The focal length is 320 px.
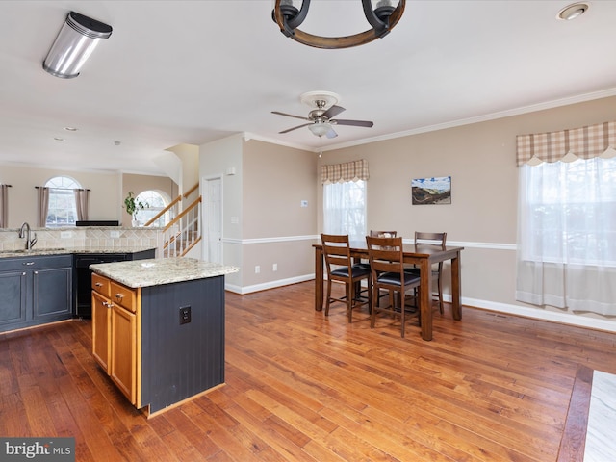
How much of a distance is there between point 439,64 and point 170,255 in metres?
5.28

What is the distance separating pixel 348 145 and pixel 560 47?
133 inches

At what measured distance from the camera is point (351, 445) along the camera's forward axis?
172 centimetres

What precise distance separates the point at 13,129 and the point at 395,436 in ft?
21.8

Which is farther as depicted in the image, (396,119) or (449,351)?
(396,119)

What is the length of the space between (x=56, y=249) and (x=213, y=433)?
318 cm

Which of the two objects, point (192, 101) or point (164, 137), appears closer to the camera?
point (192, 101)

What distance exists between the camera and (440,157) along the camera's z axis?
180 inches

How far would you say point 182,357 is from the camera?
2.07 meters

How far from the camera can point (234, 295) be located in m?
4.96

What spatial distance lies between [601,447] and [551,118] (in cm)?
342

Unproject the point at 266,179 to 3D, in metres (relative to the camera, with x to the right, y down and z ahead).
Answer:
(-0.70, -0.86, 5.30)

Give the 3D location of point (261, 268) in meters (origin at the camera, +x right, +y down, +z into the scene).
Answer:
(-0.77, 0.61, 5.28)

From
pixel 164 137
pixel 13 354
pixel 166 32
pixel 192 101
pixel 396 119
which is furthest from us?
pixel 164 137

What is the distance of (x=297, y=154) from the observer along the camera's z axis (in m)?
5.82

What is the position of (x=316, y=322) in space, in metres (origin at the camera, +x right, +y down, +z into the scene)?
(0.09, 1.06, 3.67)

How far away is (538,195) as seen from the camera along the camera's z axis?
12.4 ft

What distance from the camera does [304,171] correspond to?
19.5 feet

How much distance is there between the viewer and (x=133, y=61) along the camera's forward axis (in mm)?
2699

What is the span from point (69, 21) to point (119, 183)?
907cm

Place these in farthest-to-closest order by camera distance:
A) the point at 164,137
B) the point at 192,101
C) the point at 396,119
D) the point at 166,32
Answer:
the point at 164,137
the point at 396,119
the point at 192,101
the point at 166,32

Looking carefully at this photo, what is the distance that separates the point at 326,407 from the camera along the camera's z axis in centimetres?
205

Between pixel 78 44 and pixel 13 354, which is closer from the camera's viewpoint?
pixel 78 44
